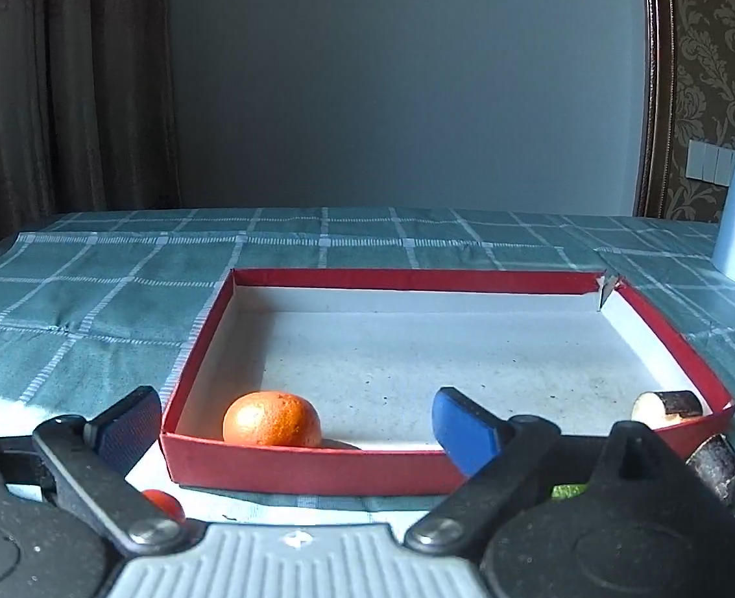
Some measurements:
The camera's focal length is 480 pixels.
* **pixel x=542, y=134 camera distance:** 42.1 inches.
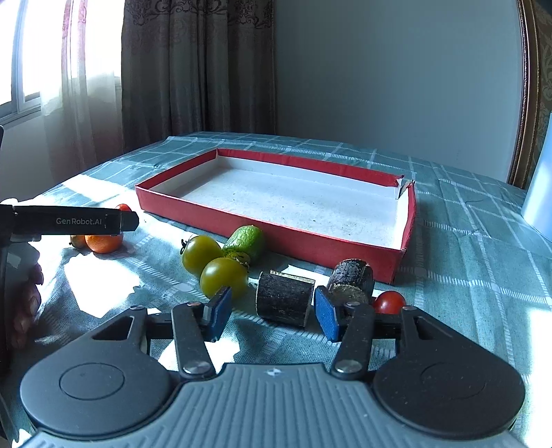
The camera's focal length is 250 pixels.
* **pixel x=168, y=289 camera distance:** 7.4 inches.
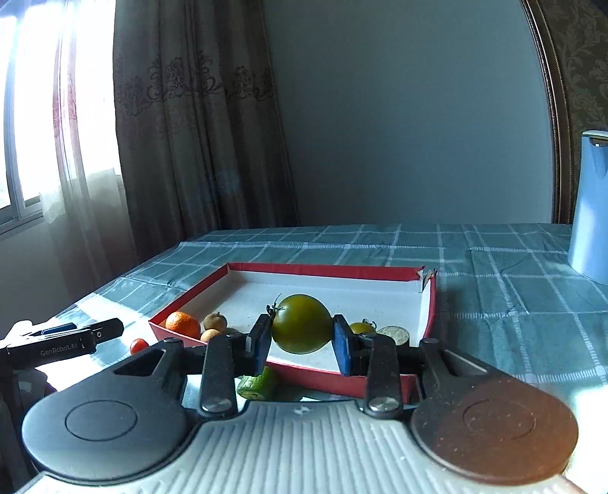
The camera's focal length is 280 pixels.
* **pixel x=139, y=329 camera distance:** 14.2 inches.
